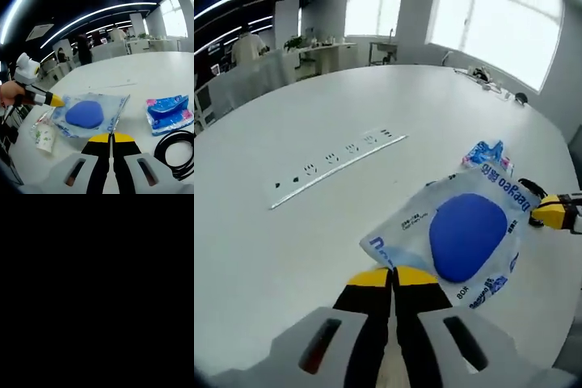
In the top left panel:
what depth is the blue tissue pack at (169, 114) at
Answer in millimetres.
The camera is 144 millimetres from the blue tissue pack at (169, 114).
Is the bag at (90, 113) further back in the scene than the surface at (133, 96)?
no
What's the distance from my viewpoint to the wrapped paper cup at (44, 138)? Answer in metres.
It's about 0.192 metres away.
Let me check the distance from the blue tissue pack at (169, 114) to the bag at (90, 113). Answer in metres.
Best guess: 0.186 metres.
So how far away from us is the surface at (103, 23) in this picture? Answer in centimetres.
It's about 364.0 centimetres away.
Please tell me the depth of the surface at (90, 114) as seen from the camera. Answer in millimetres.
Roughly 181 millimetres.
